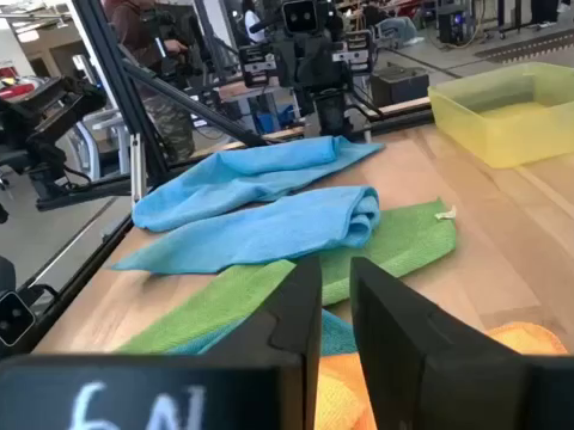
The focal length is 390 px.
point (469, 320) distance to camera (cm): 28.5
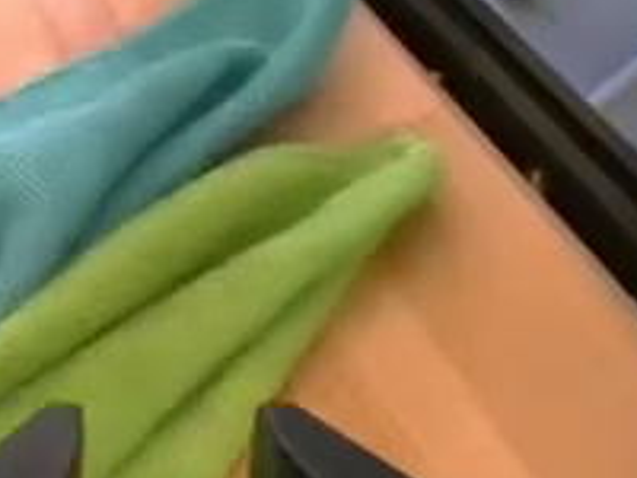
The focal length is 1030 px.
point (587, 396) distance to camera (cm): 25.3
